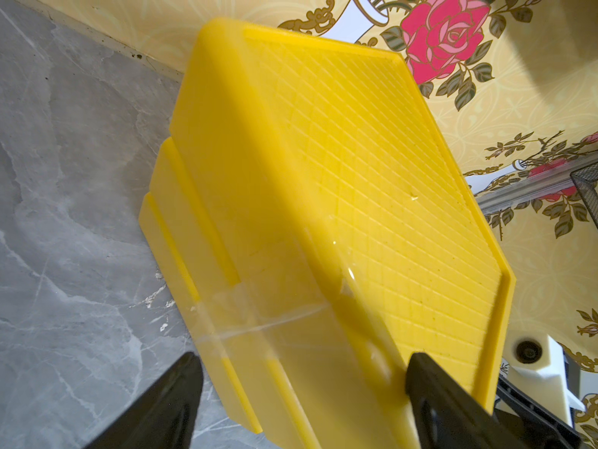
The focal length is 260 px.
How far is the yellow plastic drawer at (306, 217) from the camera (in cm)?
8.8
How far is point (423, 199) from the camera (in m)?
0.158
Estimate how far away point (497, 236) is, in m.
0.738
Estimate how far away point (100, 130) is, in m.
0.268
